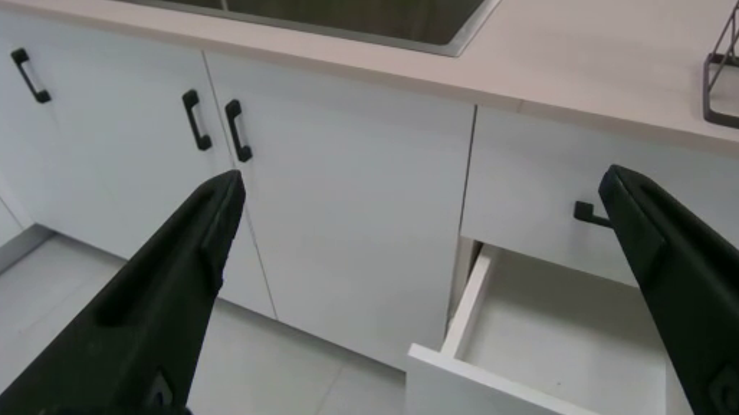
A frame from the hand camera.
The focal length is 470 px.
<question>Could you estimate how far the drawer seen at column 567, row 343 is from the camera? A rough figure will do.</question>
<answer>69 cm</answer>
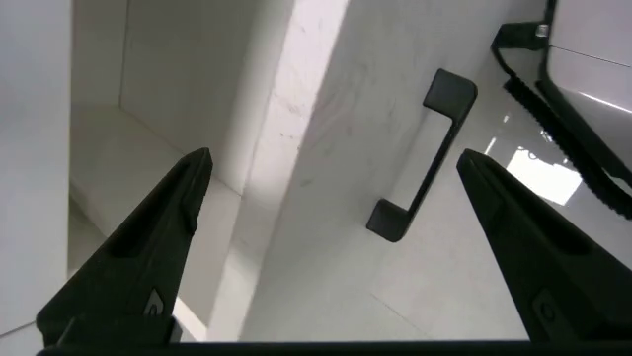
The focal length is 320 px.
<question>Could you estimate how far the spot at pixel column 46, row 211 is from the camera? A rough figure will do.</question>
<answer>18 cm</answer>
